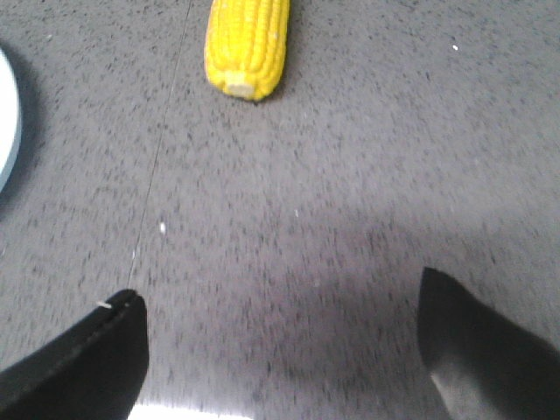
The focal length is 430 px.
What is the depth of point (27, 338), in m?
0.246
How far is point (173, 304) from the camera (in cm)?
25.3
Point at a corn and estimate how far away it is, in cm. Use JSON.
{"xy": [246, 34], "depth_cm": 26.5}
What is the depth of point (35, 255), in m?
0.262
